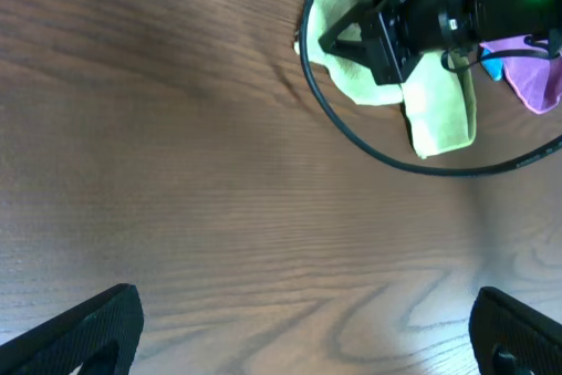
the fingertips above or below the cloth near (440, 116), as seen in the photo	below
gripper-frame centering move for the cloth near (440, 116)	right: 17.2 cm / down: 5.8 cm
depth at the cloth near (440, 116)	44.8 cm
